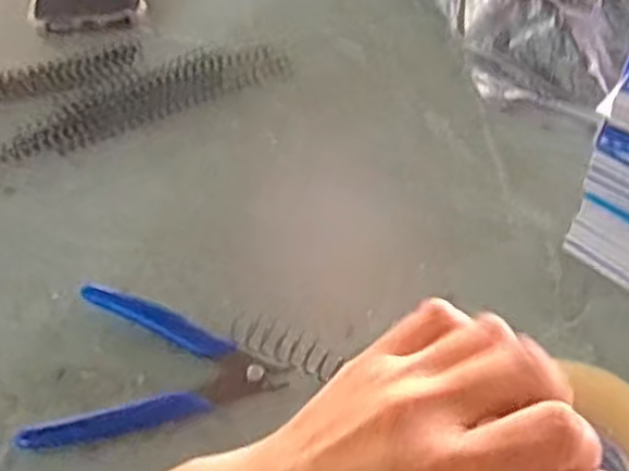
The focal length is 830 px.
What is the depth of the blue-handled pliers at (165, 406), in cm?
43.2
